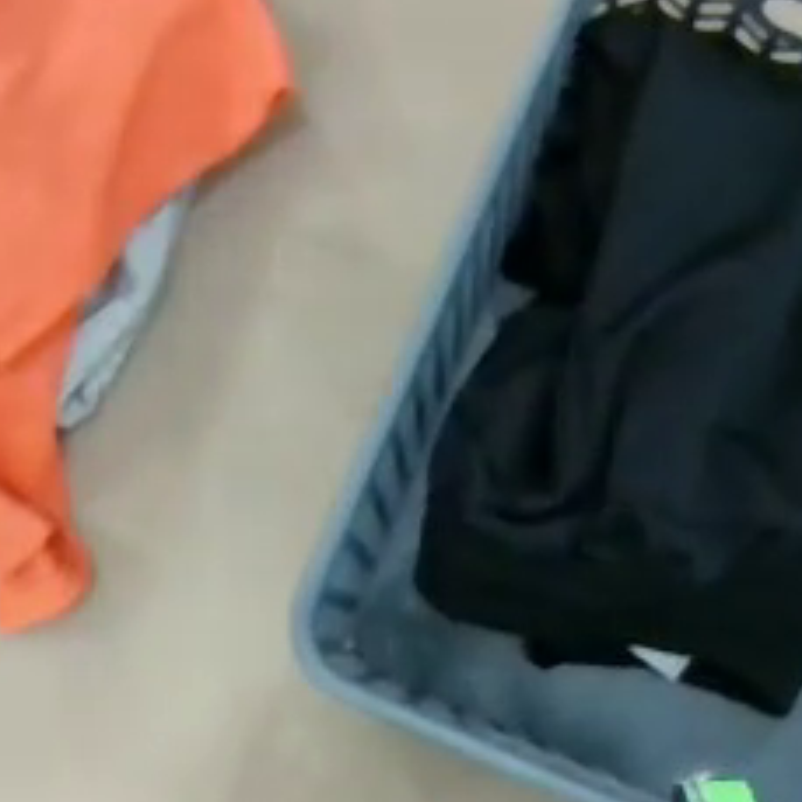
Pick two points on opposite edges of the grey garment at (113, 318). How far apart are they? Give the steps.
Real size ≈ 10.5 cm
Edge pixels: (59, 428), (175, 196)
Size in the image = sqrt((175 - 59)^2 + (428 - 196)^2) = 259 px
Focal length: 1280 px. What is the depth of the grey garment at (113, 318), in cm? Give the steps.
Distance = focal length * real size / size in the image = 1280 * 10.5 / 259 = 51.9 cm
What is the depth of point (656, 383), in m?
0.383
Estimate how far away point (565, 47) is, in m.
0.414
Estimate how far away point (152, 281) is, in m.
0.496
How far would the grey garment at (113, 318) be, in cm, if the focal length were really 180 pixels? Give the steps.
Distance = focal length * real size / size in the image = 180 * 10.5 / 259 = 7.3 cm
